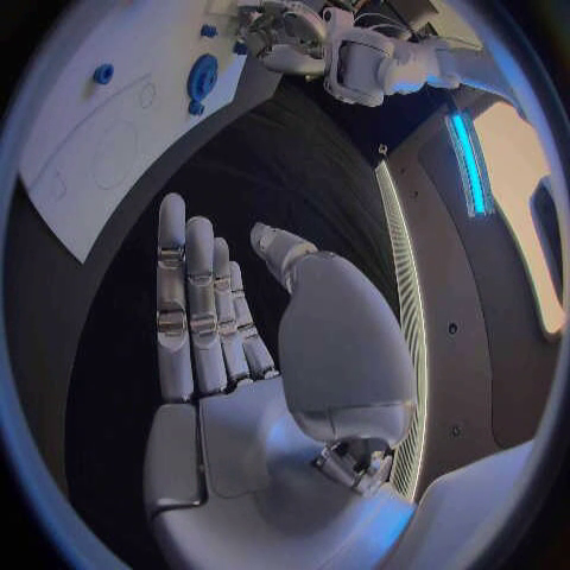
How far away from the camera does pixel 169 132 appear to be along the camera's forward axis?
16.2 cm

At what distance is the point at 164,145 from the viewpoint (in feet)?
0.56

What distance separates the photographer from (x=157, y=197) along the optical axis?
0.23m

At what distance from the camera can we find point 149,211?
8.78 inches

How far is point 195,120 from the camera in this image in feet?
0.67
